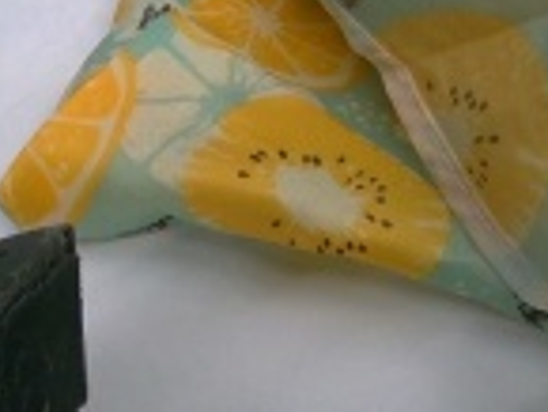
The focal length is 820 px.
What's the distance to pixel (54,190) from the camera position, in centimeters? Roughly 15.8 centimeters from the viewpoint.
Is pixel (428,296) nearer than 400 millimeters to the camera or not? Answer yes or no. yes
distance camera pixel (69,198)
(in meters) Somewhere near 0.157 meters.
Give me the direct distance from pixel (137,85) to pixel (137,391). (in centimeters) Around 5.9 centimeters.
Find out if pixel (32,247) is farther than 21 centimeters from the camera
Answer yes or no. no
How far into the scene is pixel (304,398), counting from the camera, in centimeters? I'd say 15.4 centimeters.
